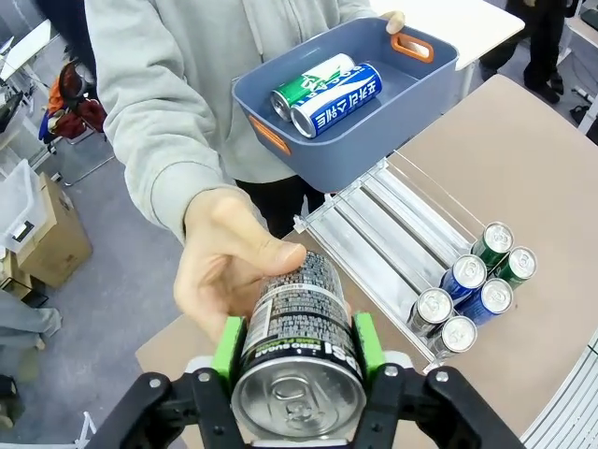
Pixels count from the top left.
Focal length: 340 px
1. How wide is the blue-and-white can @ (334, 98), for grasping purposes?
Close to 5.0 centimetres.
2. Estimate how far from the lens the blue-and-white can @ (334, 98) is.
42.0 centimetres from the camera.
